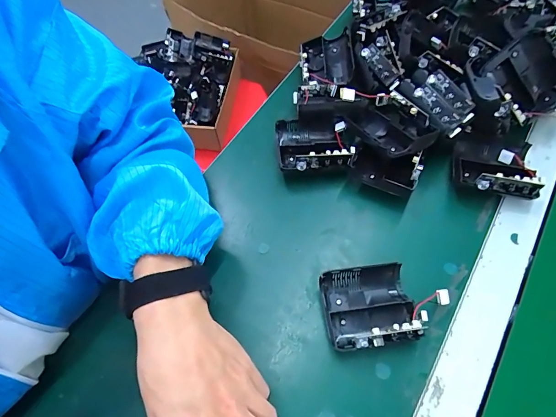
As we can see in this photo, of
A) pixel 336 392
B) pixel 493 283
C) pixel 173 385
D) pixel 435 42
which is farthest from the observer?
pixel 435 42

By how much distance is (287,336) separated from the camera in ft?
1.06

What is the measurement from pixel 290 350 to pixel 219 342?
0.268ft

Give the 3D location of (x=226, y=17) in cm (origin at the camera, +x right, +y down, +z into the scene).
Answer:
(-18.2, -67.6, 125.6)

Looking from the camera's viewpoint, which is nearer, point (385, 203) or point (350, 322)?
point (350, 322)

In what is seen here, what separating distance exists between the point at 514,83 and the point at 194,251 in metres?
0.38

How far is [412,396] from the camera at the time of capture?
0.30 metres

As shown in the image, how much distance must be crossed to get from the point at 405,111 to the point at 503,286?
20.0 centimetres

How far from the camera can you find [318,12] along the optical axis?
44.51 inches

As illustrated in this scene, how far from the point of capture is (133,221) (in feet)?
0.91

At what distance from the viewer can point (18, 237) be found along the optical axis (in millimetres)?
237

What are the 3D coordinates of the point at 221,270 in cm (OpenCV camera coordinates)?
(-5.8, 6.4, 36.2)

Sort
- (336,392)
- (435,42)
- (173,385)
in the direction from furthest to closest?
(435,42), (336,392), (173,385)

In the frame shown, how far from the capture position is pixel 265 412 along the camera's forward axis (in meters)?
0.27

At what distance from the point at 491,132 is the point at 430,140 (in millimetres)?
90

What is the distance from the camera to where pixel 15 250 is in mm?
238

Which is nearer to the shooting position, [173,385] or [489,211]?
[173,385]

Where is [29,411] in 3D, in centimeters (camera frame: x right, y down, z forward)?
(-20.5, 16.7, 29.3)

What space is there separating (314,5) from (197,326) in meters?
1.15

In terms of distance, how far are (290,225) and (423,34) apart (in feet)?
0.93

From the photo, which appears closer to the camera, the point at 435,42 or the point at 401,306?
the point at 401,306

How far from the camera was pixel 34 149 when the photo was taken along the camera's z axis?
9.44 inches

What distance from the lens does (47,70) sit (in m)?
0.25
